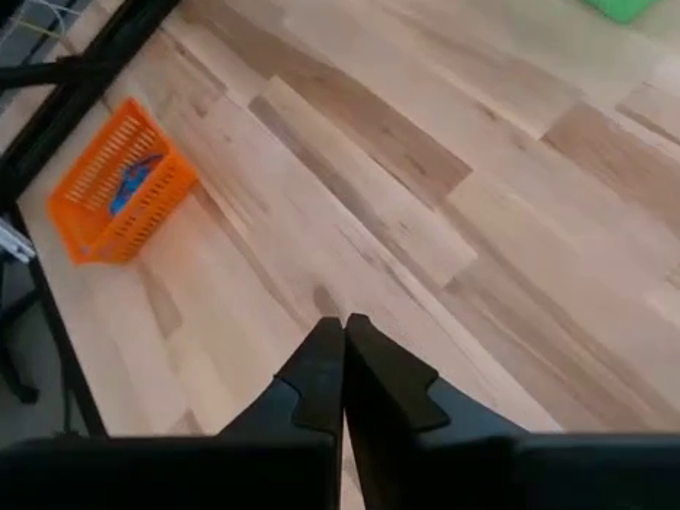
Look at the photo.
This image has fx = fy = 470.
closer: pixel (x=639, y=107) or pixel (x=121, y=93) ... pixel (x=639, y=107)
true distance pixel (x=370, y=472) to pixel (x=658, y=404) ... 11 inches
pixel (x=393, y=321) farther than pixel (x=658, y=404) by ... 3 inches
